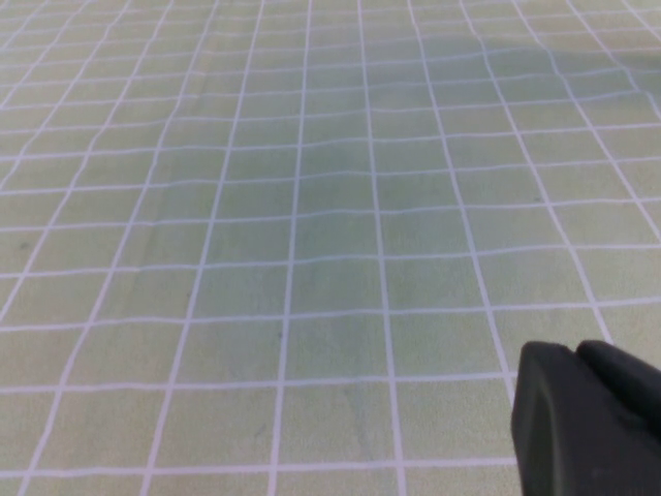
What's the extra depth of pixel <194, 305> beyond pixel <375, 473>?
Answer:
Pixel <194, 305> sits 0.081 m further back.
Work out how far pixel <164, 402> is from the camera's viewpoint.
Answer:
That's 0.274 m.
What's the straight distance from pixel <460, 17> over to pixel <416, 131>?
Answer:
roughly 0.175 m
